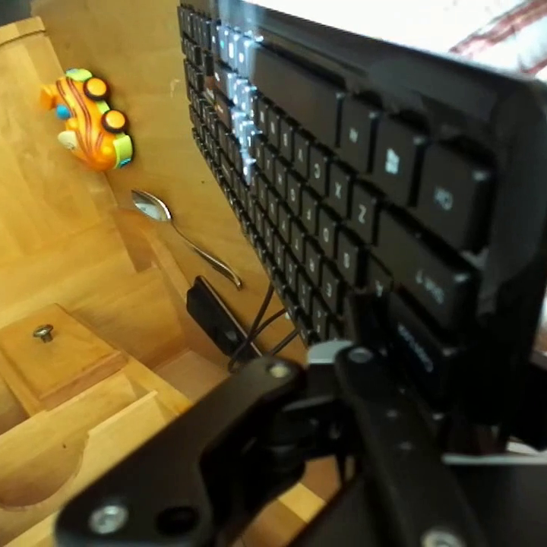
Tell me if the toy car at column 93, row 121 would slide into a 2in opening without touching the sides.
no
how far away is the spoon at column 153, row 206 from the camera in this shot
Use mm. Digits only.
706
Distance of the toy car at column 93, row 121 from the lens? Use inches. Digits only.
26.0
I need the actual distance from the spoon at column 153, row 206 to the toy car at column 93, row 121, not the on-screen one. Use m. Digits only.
0.121
